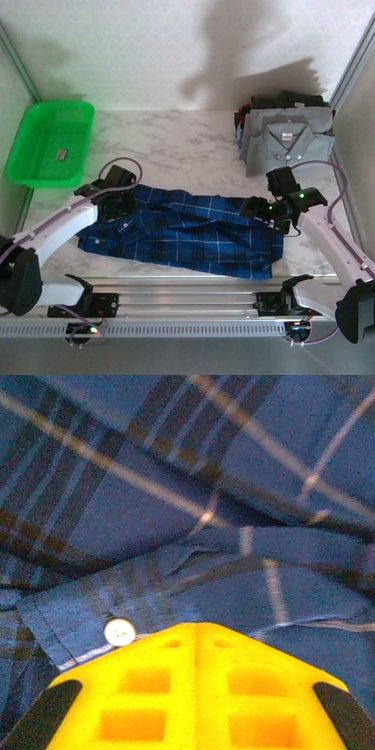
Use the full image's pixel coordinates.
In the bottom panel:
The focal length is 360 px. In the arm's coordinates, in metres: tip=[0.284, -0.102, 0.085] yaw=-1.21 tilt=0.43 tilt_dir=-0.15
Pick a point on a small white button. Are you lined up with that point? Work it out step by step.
Small white button: at (118, 631)
Spot straight below the gripper: (170, 588)
Error right in the image ≈ -0.020 m
Error up in the image ≈ -0.019 m
Image right, in the arm's axes = (cos(yaw), sin(yaw)) = (cos(-1.21), sin(-1.21)) = (0.353, -0.936)
Image up, in the arm's axes = (-sin(yaw), cos(yaw)) = (0.936, 0.353)
Move = error right · image right + error up · image up = -0.020 · (0.353, -0.936) + (-0.019) · (0.936, 0.353) = (-0.025, 0.012) m
Target = tip + move = (0.284, -0.102) + (-0.025, 0.012) = (0.259, -0.090) m
Length of the move = √((-0.025)² + 0.012²) = 0.028 m
Lined up (within 0.02 m)? 0.028 ≥ 0.02, so no
